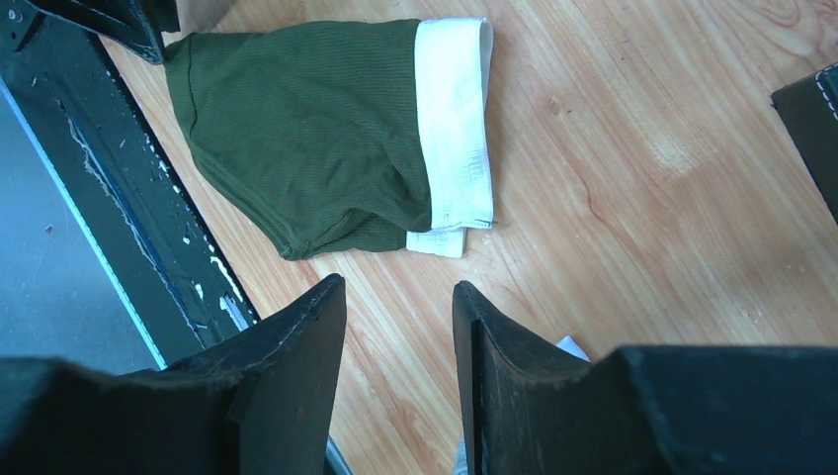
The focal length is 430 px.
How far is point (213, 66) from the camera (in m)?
0.290
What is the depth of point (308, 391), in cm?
9.6
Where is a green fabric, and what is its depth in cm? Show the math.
Location: (294, 96)
Endpoints: (290, 27), (312, 255)
Span in the image = sqrt((312 - 290)^2 + (255 - 27)^2) = 229 px
Physical span: about 14.8 cm
Depth = focal length * physical span / span in the image = 430 * 14.8 / 229 = 27.8 cm
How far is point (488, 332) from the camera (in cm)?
9.3
